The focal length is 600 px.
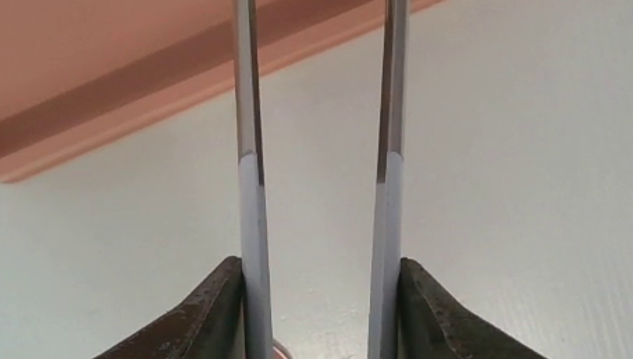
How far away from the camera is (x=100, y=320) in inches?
12.41

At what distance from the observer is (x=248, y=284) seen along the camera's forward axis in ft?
0.429

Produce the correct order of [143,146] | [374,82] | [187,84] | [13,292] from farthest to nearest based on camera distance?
[13,292], [143,146], [374,82], [187,84]

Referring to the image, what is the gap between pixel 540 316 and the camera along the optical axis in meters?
0.286

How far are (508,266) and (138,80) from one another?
18.9 centimetres

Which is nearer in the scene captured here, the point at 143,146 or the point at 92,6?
the point at 92,6

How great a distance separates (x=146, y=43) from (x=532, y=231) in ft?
0.633

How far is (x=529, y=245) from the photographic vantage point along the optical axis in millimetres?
279

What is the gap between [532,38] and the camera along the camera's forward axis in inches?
10.13

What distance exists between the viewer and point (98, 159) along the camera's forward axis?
0.964 feet

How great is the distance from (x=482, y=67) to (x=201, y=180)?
14.0cm

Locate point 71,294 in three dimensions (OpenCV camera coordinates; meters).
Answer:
(-0.128, 0.060, 0.314)

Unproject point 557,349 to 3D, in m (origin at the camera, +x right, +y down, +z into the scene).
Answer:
(0.119, 0.084, 0.290)

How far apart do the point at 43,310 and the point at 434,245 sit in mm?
208

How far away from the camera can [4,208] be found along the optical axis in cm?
30.6

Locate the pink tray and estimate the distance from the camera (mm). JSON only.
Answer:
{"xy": [54, 24], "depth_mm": 264}

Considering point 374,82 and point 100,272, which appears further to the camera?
point 100,272

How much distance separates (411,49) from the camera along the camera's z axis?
26.4cm
